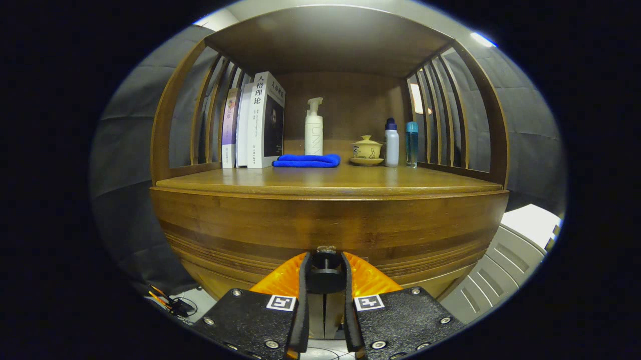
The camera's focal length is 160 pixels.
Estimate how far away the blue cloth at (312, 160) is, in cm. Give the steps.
Physical span ≈ 13.9 cm
Edge pixels: (276, 160), (339, 160)
Span in the image = 339 - 276 = 63 px
Depth = focal length × physical span / span in the image = 160 × 13.9 / 63 = 35.3 cm
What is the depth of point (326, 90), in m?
0.428
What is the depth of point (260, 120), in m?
0.306
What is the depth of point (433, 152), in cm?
33.5
